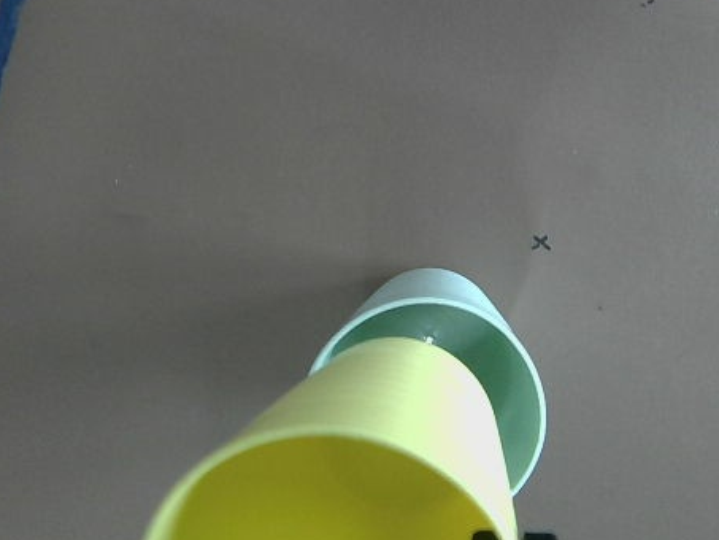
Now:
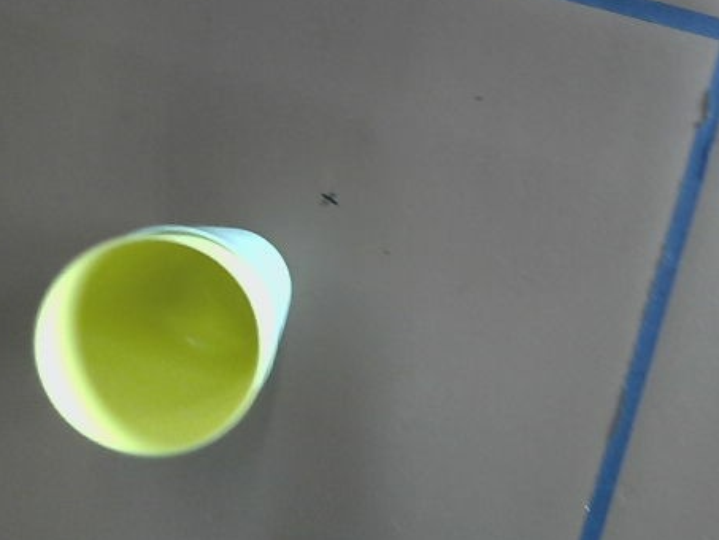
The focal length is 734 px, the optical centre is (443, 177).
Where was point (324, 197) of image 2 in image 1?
[536, 240]
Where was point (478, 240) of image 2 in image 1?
[703, 301]
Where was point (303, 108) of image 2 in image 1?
[521, 138]
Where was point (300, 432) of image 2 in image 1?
hidden
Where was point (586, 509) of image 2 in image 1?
out of view
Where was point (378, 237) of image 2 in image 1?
[591, 289]
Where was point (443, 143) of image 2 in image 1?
[676, 190]
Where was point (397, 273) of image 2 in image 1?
[608, 331]
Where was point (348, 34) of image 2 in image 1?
[581, 56]
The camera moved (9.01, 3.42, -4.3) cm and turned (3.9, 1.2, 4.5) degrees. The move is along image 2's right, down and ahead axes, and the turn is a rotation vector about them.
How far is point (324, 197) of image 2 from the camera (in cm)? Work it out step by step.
Same point in image 1: (536, 240)
Lens distortion: small
With the camera's turn undone = (536, 240) rotated by (-3.9, -1.2, -4.5) degrees = (528, 283)
Disparity in x = 528 - 324 = 204 px
Pixels from centre = 528 - 443 = 85 px
Depth = (focal length * move right - pixels from centre * move ahead) / disparity = (734 * 9.01 - 85 * (-4.3)) / 204 = (6613.34 - (-365.5)) / 204 = 6978.84 / 204 = 34.2 cm
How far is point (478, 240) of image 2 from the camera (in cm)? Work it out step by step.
Same point in image 1: (703, 301)
Lens distortion: small
With the camera's turn undone = (703, 301) rotated by (-3.9, -1.2, -4.5) degrees = (700, 331)
Disparity in x = 700 - 478 = 222 px
Pixels from centre = 700 - 443 = 257 px
Depth = (focal length * move right - pixels from centre * move ahead) / disparity = (734 * 9.01 - 257 * (-4.3)) / 222 = (6613.34 - (-1105.1)) / 222 = 7718.44 / 222 = 34.8 cm
